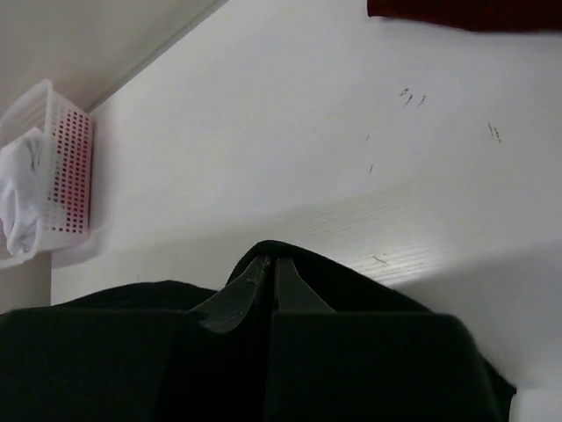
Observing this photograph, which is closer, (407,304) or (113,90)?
(407,304)

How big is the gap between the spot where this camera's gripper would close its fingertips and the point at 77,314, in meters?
0.117

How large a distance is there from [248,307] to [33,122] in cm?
89.0

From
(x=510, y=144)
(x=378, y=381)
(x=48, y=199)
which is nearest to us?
(x=378, y=381)

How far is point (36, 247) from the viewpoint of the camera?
56.2cm

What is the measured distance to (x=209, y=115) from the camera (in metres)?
0.526

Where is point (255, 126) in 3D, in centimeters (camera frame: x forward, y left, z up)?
(47.0, 4.6, 11.2)

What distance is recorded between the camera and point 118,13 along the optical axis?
570mm

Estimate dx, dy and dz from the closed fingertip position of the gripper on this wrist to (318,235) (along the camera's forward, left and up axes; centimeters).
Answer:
(24.3, -3.9, -1.1)

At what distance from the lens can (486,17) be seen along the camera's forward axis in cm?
30.3

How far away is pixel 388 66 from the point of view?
0.373 metres

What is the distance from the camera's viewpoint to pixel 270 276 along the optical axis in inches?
4.29

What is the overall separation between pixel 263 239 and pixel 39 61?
0.568 m

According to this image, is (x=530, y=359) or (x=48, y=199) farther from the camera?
(x=48, y=199)

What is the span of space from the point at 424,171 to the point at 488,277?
11.1 cm

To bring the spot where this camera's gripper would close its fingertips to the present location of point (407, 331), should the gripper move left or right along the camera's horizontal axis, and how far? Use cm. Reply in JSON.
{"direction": "right", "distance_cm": 1.7}

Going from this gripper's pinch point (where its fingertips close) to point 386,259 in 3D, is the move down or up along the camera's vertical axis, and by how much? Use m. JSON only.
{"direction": "down", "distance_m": 0.032}

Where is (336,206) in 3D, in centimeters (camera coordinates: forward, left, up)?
(38.5, -5.3, 0.3)

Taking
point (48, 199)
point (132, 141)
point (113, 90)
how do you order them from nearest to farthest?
point (48, 199) → point (132, 141) → point (113, 90)

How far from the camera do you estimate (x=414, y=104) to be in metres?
0.352

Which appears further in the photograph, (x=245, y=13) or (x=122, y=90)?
(x=122, y=90)

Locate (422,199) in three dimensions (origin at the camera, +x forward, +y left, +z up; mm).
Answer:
(334, -130, 9)

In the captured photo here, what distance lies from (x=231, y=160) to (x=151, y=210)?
186mm

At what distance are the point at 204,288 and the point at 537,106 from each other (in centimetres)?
42.7

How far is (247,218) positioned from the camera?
45.4cm

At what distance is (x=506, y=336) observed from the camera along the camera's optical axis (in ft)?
0.923

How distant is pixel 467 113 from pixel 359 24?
6.76 inches
